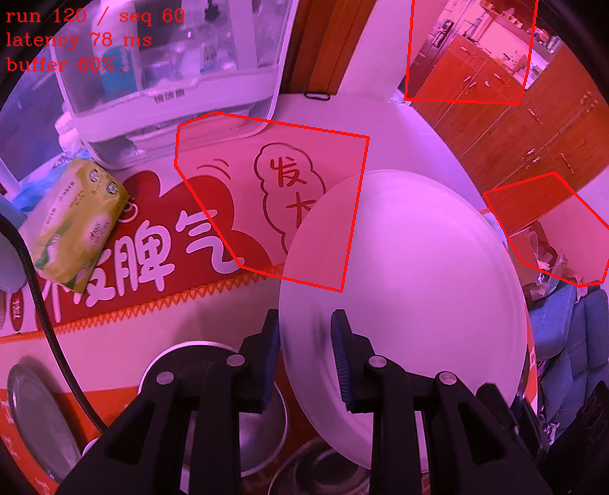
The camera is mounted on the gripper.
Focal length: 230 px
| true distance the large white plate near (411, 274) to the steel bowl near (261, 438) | 163 millimeters |
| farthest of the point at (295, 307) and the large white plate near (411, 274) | the large white plate near (411, 274) |
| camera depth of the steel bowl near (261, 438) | 131 millimeters |
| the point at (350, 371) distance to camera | 72 millimeters |
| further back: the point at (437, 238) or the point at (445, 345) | the point at (437, 238) |
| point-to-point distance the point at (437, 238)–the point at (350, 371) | 146 millimeters |
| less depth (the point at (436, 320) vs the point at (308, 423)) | the point at (436, 320) |
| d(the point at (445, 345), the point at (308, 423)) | 140 millimeters |
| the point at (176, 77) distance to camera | 153 millimeters |
